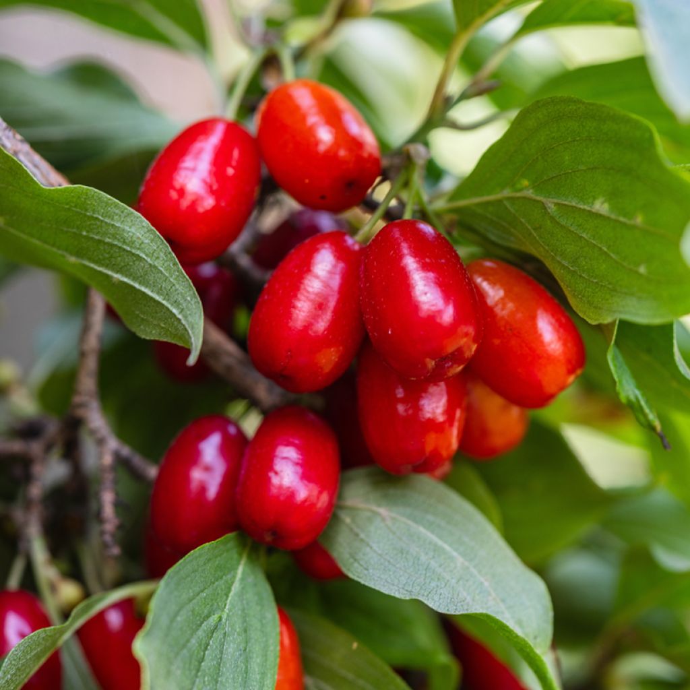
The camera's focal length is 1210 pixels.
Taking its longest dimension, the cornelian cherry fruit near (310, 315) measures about 0.7 inches.
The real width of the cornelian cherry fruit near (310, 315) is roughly 0.5 inches.
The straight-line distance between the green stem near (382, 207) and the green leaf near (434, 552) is 1.7 inches.
